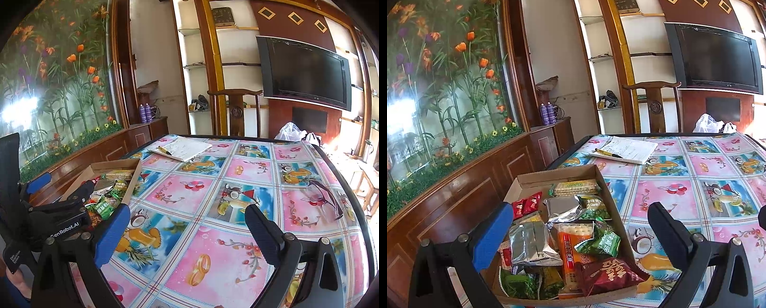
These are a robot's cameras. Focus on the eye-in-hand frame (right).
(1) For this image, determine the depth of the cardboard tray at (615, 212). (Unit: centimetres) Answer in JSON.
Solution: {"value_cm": 23.5}
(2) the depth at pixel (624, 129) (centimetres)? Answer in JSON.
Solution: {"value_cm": 163.2}
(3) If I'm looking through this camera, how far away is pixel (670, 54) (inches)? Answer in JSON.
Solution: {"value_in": 45.7}
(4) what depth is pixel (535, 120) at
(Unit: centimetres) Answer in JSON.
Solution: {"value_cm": 163.6}
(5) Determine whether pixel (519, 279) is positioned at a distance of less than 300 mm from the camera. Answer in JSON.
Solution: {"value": true}
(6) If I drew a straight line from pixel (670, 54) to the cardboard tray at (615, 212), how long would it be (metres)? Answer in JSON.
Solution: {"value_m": 1.671}
